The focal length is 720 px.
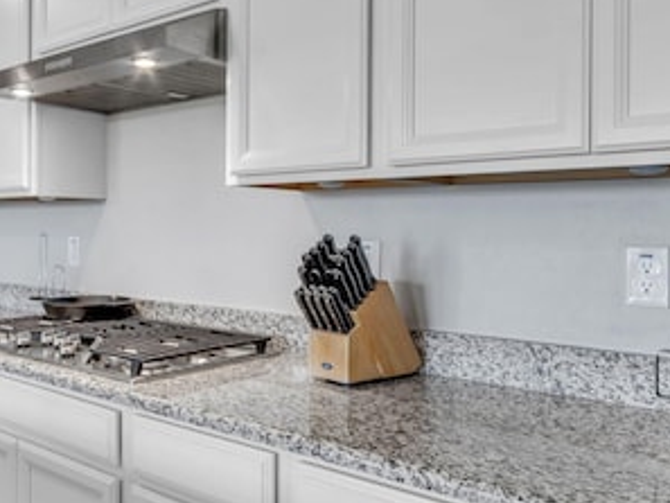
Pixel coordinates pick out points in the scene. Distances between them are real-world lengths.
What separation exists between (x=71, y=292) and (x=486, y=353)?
1761 mm

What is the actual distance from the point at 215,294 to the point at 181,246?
8.8 inches

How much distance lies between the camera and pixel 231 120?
5.86 feet

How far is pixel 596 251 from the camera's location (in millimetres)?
1601

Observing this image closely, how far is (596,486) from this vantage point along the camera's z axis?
1087 mm

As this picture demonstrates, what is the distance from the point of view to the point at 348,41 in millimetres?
1573

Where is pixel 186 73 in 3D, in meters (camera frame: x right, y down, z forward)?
(-0.43, -0.51, 2.00)

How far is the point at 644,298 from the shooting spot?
5.06ft

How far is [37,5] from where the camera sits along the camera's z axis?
7.53ft

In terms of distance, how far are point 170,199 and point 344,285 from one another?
987mm

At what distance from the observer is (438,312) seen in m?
1.82

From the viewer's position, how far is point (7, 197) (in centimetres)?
256

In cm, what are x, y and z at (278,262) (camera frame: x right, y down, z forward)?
(-17, 3, 213)

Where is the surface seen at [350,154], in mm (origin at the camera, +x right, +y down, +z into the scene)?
(29, -213, 1586)

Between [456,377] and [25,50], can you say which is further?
[25,50]

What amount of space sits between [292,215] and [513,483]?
3.82 feet

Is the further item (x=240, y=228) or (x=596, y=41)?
(x=240, y=228)

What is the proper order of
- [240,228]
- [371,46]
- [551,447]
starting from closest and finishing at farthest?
[551,447], [371,46], [240,228]

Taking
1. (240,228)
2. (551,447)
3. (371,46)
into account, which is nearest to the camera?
(551,447)

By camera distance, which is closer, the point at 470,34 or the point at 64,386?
the point at 470,34

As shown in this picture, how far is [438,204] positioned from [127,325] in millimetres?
1076

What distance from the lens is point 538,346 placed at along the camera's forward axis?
1.66 metres

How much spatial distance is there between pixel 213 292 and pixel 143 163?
22.3 inches
